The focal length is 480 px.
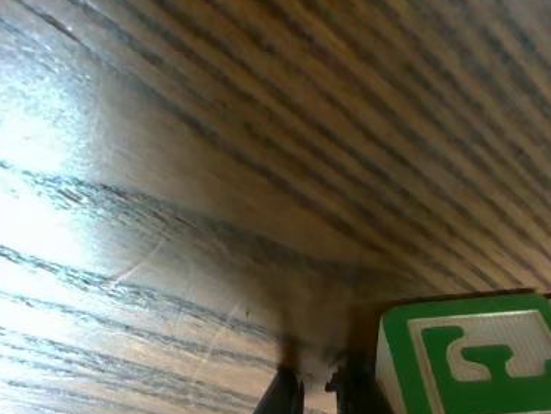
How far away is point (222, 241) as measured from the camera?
7.2 cm

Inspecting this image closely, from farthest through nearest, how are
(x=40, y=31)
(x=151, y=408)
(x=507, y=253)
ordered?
1. (x=151, y=408)
2. (x=507, y=253)
3. (x=40, y=31)

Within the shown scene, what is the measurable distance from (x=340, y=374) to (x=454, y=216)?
4.0 cm

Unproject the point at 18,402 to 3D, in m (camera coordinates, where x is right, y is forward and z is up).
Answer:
(-0.049, 0.095, -0.038)

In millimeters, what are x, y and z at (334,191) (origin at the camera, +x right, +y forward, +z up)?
(8, 67, 2)

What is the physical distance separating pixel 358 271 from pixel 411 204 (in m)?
0.01

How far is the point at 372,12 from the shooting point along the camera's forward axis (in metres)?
0.05

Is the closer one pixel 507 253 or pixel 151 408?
pixel 507 253

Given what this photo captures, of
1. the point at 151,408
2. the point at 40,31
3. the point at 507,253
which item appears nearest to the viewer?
the point at 40,31

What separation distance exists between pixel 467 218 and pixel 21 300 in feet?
0.23

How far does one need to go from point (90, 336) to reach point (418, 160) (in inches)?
2.43

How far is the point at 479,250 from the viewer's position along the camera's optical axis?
7.5cm

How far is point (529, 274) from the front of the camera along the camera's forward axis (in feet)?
0.26

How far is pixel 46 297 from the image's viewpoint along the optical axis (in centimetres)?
7.8

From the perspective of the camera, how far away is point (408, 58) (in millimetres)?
56

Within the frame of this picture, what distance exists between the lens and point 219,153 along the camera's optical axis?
0.209 feet

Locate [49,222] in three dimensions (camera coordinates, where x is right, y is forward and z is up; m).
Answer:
(-0.031, 0.070, -0.002)

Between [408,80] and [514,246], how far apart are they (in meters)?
0.04

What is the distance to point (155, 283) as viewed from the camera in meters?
0.08

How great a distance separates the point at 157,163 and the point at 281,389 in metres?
0.04

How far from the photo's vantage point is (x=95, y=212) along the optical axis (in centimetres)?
6.9

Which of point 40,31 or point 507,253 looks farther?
point 507,253
